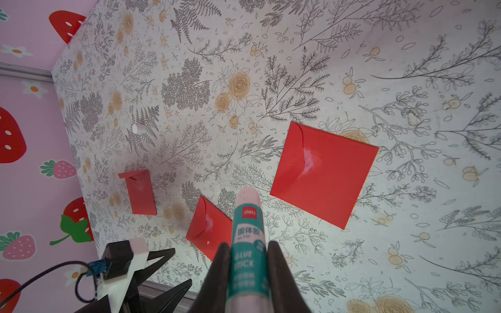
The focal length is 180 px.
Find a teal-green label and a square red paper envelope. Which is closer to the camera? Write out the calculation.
Teal-green label: at (249, 268), depth ≈ 7.4 cm
Square red paper envelope: at (326, 162), depth ≈ 23.9 cm
Comparison: 7.4 < 23.9
Closer to the camera: teal-green label
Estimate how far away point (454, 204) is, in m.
0.186
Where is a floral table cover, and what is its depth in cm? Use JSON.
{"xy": [383, 72], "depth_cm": 19.9}
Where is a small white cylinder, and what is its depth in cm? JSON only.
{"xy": [138, 127], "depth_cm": 40.8}
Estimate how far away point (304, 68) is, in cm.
23.8
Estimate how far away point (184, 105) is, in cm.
35.2
